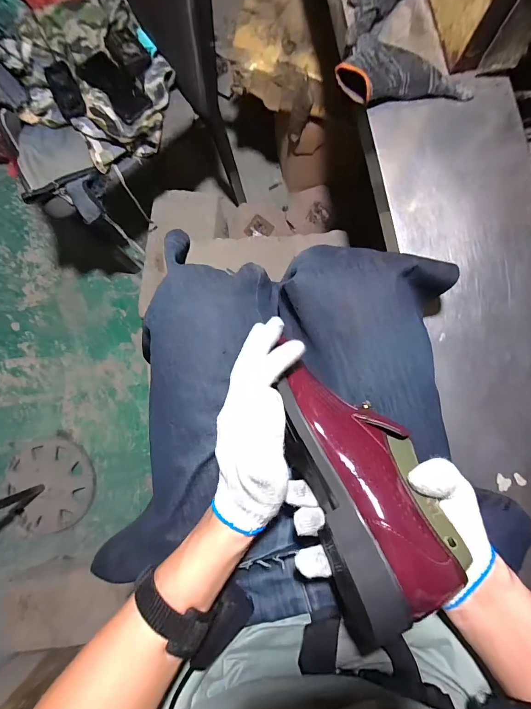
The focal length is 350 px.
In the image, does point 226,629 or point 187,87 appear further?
point 187,87

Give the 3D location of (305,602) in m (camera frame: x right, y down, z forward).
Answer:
(0.040, 0.246, 0.345)

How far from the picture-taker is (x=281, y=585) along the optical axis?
0.356 m

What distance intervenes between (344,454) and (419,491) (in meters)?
0.066

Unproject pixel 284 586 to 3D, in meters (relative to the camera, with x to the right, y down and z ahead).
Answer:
(0.020, 0.236, 0.355)

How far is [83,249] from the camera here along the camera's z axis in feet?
3.839

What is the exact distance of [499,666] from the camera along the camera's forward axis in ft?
0.958

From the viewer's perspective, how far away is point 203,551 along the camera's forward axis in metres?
0.294

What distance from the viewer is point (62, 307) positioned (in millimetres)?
1218

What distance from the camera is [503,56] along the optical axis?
46.1 centimetres

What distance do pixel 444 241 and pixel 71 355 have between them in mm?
1183

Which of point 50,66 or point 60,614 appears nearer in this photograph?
point 50,66

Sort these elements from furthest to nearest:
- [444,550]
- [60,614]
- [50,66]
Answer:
[60,614] > [50,66] > [444,550]

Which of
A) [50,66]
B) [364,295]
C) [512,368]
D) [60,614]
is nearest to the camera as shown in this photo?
[364,295]

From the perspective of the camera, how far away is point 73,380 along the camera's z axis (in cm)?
116.8

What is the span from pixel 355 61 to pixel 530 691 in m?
0.709

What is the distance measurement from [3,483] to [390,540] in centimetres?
131.3

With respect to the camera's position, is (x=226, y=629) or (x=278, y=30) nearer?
(x=226, y=629)

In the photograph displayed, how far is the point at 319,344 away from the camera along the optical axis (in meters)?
0.385

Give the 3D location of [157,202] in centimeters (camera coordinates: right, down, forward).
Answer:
(-32.0, -44.9, 102.2)

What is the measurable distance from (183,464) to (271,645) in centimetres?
18.9

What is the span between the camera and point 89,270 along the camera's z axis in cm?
121.1

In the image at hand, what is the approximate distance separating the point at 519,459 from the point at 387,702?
0.321 m
